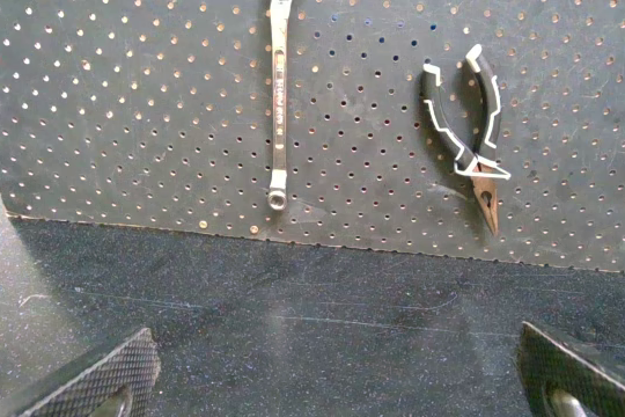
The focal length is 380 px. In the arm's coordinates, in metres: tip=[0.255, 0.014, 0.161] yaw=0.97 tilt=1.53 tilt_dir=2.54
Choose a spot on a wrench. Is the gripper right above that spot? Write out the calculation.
Wrench: pixel (278, 104)
Going straight down, the gripper lands: below the picture
Offset right in the picture ≈ -0.058 m
Offset up in the picture ≈ 0.250 m
Picture right, in the arm's axes = (cos(yaw), sin(yaw)) = (cos(0.97), sin(0.97)) = (0.565, 0.825)
Picture up, in the arm's axes = (-sin(yaw), cos(yaw)) = (-0.825, 0.565)
Move = offset right × picture right + offset up × picture up = -0.058 × (0.565, 0.825) + 0.250 × (-0.825, 0.565) = (-0.239, 0.093) m
New position = tip + move = (0.255, 0.014) + (-0.239, 0.093) = (0.016, 0.107) m
Distance to move = √((-0.239)² + 0.093²) = 0.256 m
Lined up (within 0.02 m)? 0.256 ≥ 0.02, so no
